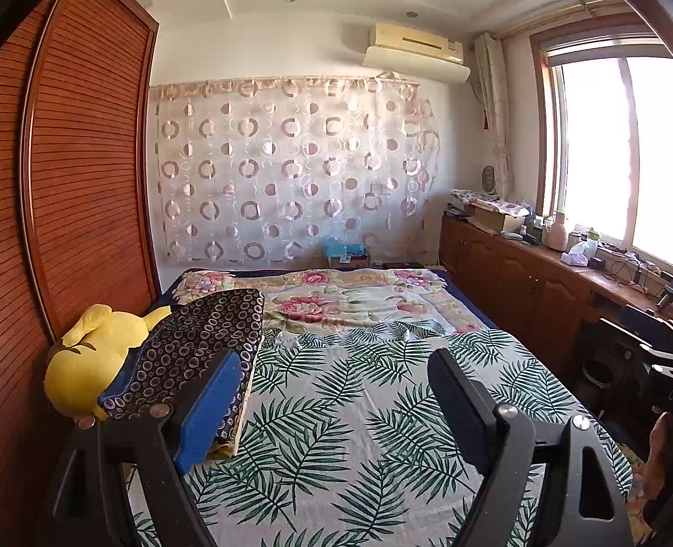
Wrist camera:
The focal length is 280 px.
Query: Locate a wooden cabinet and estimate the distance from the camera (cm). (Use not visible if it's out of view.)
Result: <524, 284>, 144 cm
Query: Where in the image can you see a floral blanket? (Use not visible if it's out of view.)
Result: <341, 298>
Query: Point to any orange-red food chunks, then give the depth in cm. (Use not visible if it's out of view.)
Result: not visible
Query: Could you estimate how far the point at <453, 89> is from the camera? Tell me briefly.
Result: 191 cm from the camera.
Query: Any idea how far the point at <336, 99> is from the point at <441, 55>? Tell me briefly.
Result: Around 95 cm, point to point.
